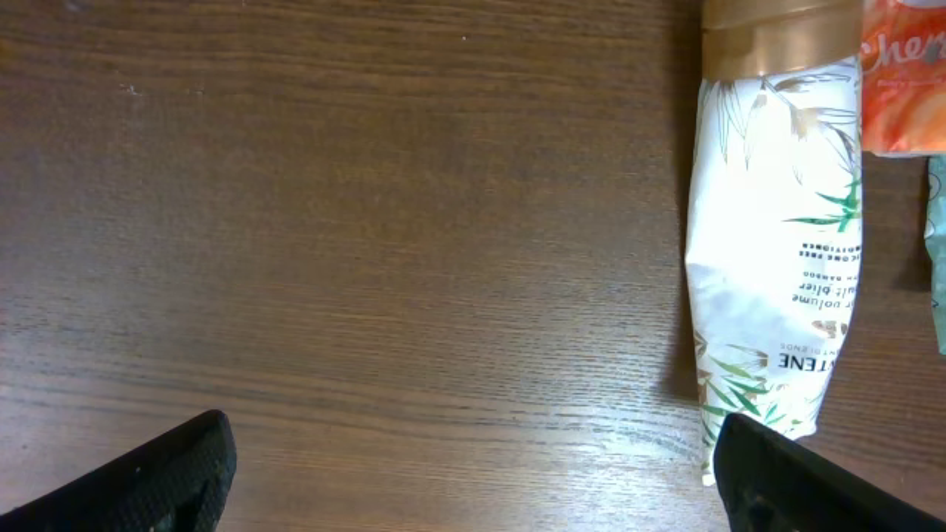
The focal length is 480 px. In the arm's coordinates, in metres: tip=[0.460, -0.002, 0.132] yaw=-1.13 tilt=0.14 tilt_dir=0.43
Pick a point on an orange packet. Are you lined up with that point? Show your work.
Orange packet: pixel (918, 43)
Going straight down, the gripper lands at: (470, 255)
Offset right in the image ≈ 0.176 m
Offset up in the image ≈ 0.091 m
Image right, in the arm's axes = (cos(yaw), sin(yaw)) = (cos(-1.13), sin(-1.13)) = (0.427, -0.904)
Image up, in the arm's axes = (-sin(yaw), cos(yaw)) = (0.904, 0.427)
Move = offset right · image right + offset up · image up = 0.176 · (0.427, -0.904) + 0.091 · (0.904, 0.427) = (0.157, -0.120) m
Goal = tip + move = (0.460, -0.002) + (0.157, -0.120) = (0.617, -0.122) m
Length of the move = √(0.157² + (-0.120)²) = 0.198 m
Lined up (within 0.02 m)? 0.198 ≥ 0.02, so no
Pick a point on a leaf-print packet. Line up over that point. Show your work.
Leaf-print packet: pixel (773, 226)
Going straight down, the gripper lands at: (470, 255)
Offset right in the image ≈ 0.117 m
Offset up in the image ≈ 0.023 m
Image right, in the arm's axes = (cos(yaw), sin(yaw)) = (cos(-1.13), sin(-1.13)) = (0.427, -0.904)
Image up, in the arm's axes = (-sin(yaw), cos(yaw)) = (0.904, 0.427)
Move = offset right · image right + offset up · image up = 0.117 · (0.427, -0.904) + 0.023 · (0.904, 0.427) = (0.071, -0.096) m
Goal = tip + move = (0.460, -0.002) + (0.071, -0.096) = (0.531, -0.098) m
Length of the move = √(0.071² + (-0.096)²) = 0.119 m
Already lined up (within 0.02 m)? 0.119 ≥ 0.02, so no
